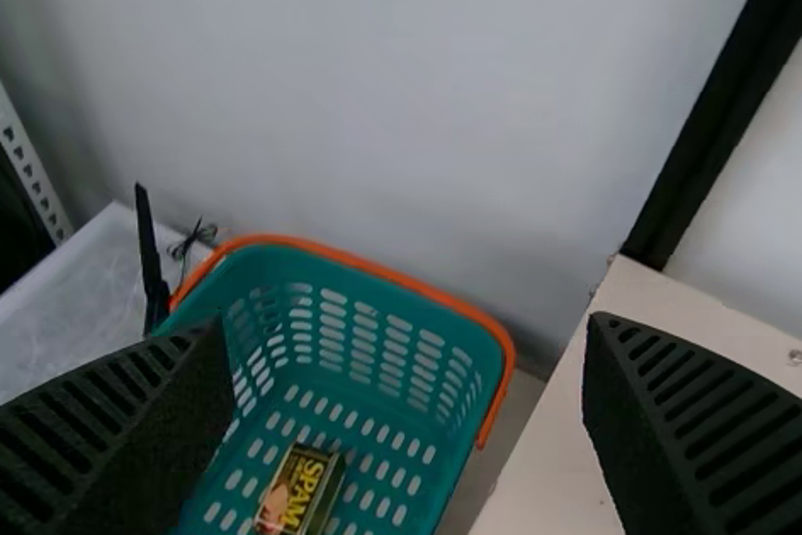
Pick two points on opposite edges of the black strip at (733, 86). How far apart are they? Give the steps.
True size ≈ 3.6 cm
Endpoints: (711, 73), (759, 101)
Apparent size = √((759 − 711)² + (101 − 73)²) = 56 px
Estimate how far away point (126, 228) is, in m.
0.898
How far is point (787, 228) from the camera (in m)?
0.527
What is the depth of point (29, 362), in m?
0.767
